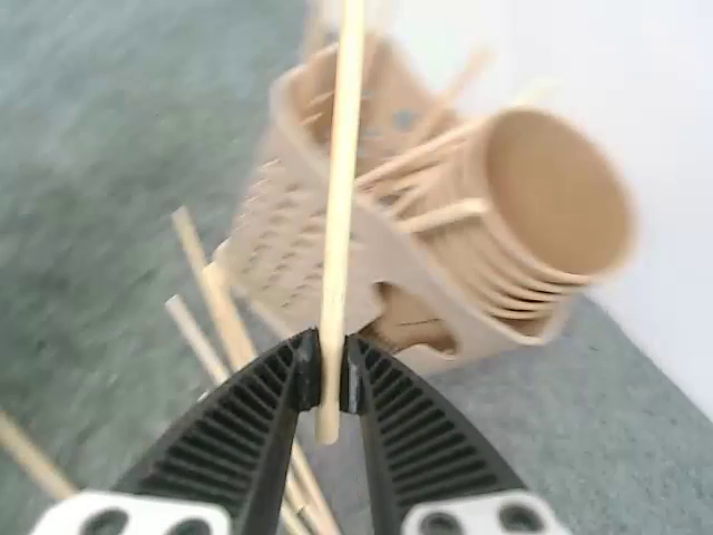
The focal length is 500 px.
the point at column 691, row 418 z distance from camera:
45.3 cm
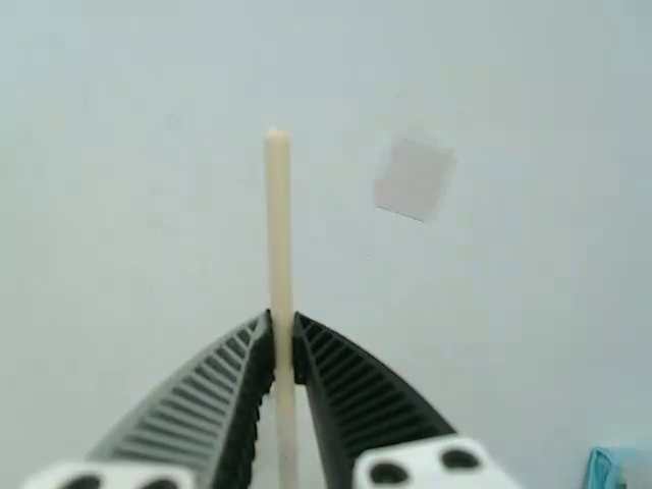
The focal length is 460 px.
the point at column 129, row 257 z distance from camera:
30.9 cm
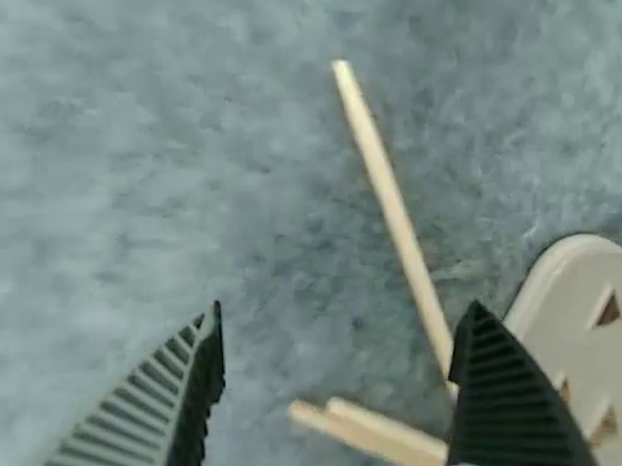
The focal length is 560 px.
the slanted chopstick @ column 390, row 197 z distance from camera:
16.0 cm
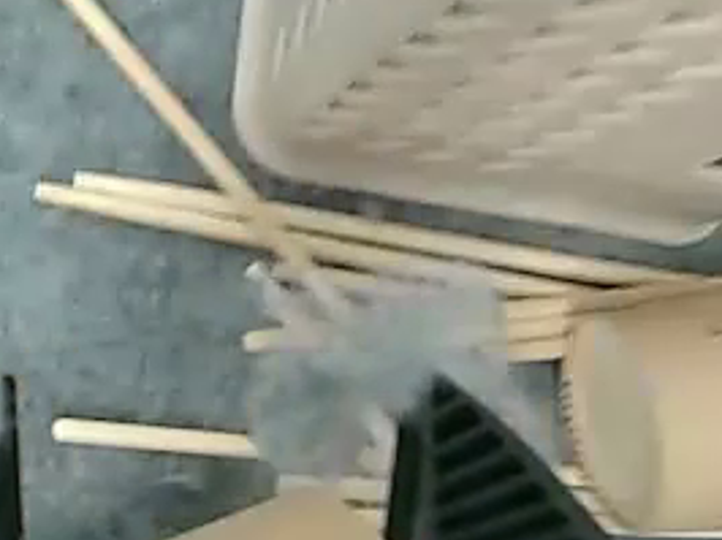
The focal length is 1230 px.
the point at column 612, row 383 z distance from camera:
28.2 cm
